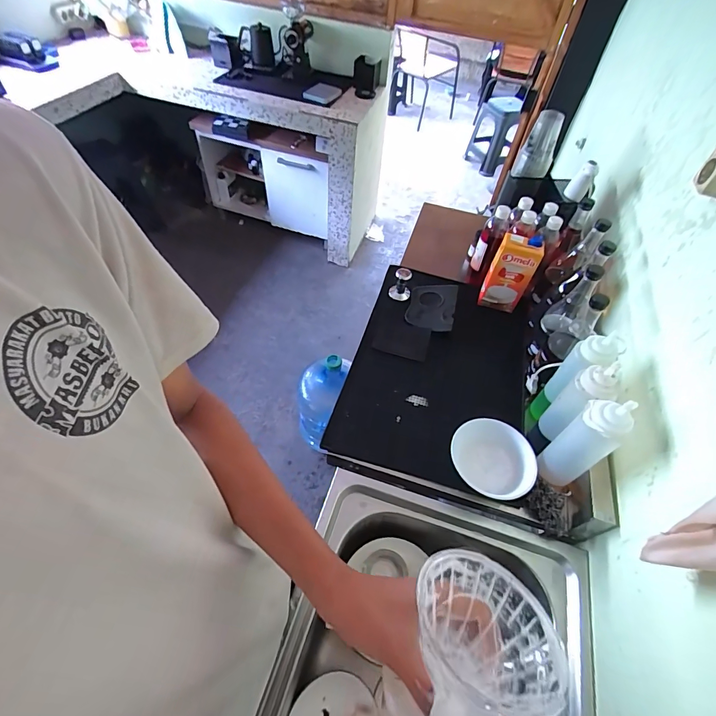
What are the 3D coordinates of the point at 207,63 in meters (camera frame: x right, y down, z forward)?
(-0.830, -1.625, 2.131)

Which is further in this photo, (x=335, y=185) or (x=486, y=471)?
(x=335, y=185)

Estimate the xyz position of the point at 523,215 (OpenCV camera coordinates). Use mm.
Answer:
(411, -354, 951)

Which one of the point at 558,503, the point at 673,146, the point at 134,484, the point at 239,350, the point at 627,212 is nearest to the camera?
the point at 134,484

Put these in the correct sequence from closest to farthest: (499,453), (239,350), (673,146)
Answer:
(499,453), (673,146), (239,350)

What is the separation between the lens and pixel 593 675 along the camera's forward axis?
59.2cm

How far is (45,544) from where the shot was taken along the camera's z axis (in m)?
0.185

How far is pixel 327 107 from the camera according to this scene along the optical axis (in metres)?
1.872

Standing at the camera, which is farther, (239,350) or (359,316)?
(359,316)

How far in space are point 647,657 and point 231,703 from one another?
20.95 inches

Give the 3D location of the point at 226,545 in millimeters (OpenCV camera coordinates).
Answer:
(-122, 175, 360)

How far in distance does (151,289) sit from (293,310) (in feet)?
5.818

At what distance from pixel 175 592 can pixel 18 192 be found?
0.885 ft

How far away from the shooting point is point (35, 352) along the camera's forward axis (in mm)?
193

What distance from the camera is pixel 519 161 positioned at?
42.24 inches

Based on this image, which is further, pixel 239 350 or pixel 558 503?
pixel 239 350

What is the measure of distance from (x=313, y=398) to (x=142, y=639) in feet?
3.758

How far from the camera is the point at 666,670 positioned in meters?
0.480

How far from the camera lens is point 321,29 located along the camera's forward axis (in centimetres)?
211.5

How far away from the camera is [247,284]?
7.092 feet

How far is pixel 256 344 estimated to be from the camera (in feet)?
6.502

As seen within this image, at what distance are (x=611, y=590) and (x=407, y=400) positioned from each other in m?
0.474

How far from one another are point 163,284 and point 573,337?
0.778 m
